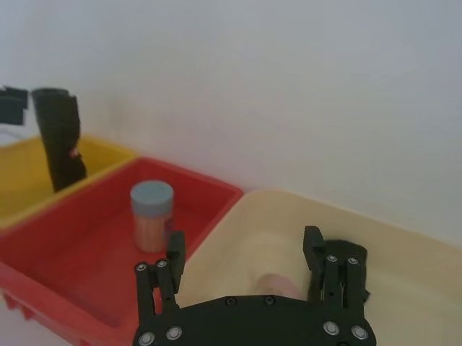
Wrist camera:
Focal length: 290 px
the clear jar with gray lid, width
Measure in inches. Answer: Something like 1.7 in.
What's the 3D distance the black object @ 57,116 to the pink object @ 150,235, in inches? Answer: Around 7.7 in, point to point.
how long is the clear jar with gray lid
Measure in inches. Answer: Around 3.6 in, longest side.
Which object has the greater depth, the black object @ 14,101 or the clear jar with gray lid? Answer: The clear jar with gray lid.
